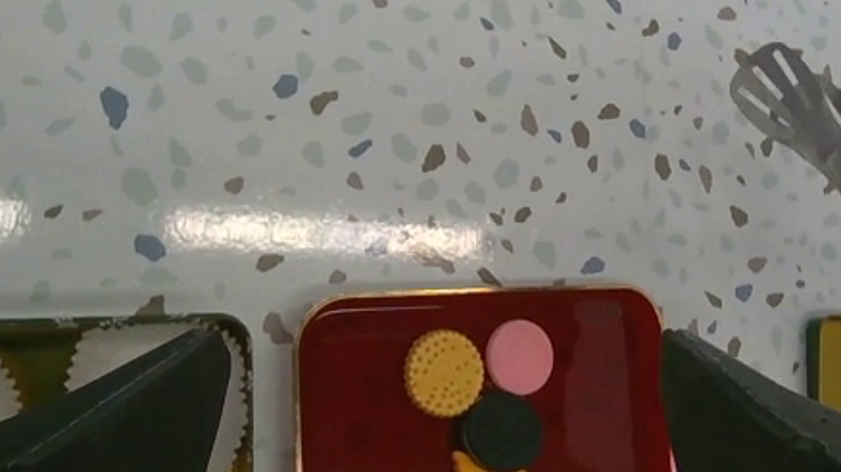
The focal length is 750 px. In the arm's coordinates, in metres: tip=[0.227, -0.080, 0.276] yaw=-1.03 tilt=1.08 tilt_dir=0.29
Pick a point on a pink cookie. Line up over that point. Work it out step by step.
Pink cookie: at (517, 350)
Spot straight below the gripper: (233, 349)
Error right in the picture: about 0.163 m
Error up in the picture: about 0.001 m
Picture right, in the arm's axes = (cos(yaw), sin(yaw)) = (cos(-1.03), sin(-1.03)) = (0.515, -0.857)
Picture up, in the arm's axes = (-sin(yaw), cos(yaw)) = (0.857, 0.515)
Move = error right * picture right + error up * picture up = 0.163 * (0.515, -0.857) + 0.001 * (0.857, 0.515) = (0.085, -0.139) m
Goal = tip + move = (0.227, -0.080) + (0.085, -0.139) = (0.312, -0.219) m
Distance to move = sqrt(0.085^2 + (-0.139)^2) = 0.163 m
Lined up to begin with (within 0.02 m)? 0.163 >= 0.02, so no
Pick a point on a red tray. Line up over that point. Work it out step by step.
Red tray: at (373, 449)
Spot straight below the gripper: (233, 349)
Error right in the picture: about 0.077 m
Error up in the picture: about -0.053 m
Picture right, in the arm's axes = (cos(yaw), sin(yaw)) = (cos(-1.03), sin(-1.03)) = (0.515, -0.857)
Picture up, in the arm's axes = (-sin(yaw), cos(yaw)) = (0.857, 0.515)
Move = error right * picture right + error up * picture up = 0.077 * (0.515, -0.857) + (-0.053) * (0.857, 0.515) = (-0.006, -0.093) m
Goal = tip + move = (0.227, -0.080) + (-0.006, -0.093) = (0.221, -0.173) m
Distance to move = sqrt((-0.006)^2 + (-0.093)^2) = 0.093 m
Lined up to begin with (within 0.02 m)? 0.093 >= 0.02, so no
